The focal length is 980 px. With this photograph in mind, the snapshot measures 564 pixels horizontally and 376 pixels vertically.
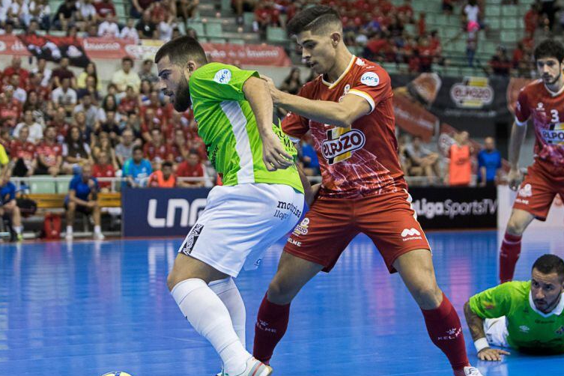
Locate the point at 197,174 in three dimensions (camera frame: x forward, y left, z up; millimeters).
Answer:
(21202, 1840, 301)

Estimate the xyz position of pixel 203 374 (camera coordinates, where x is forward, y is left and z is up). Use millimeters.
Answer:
(6118, 494, -1169)

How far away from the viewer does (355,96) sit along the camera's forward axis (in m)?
5.15

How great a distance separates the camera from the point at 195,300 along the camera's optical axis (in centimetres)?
490

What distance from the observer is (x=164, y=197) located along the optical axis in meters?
20.3

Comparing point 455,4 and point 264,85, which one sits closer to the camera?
point 264,85

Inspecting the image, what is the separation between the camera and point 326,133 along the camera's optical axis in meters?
5.58

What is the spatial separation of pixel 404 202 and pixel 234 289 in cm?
108

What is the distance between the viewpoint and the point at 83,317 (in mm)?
8623

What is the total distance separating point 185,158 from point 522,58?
13641 mm

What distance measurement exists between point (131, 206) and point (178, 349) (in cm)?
1333

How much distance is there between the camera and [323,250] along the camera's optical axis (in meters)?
5.46

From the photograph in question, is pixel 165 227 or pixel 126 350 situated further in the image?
pixel 165 227

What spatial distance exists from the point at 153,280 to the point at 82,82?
450 inches

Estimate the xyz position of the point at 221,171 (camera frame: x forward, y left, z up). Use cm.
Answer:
(527, 33, 9)

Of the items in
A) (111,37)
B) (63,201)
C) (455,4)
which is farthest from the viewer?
(455,4)

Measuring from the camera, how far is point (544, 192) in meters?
8.79

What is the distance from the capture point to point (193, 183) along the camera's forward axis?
69.6 feet

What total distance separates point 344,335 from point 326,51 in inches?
119

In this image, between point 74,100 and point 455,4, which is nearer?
point 74,100

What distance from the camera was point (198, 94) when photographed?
16.7ft

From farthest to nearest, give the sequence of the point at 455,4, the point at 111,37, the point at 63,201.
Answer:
the point at 455,4 > the point at 111,37 > the point at 63,201

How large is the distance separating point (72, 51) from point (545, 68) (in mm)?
15938
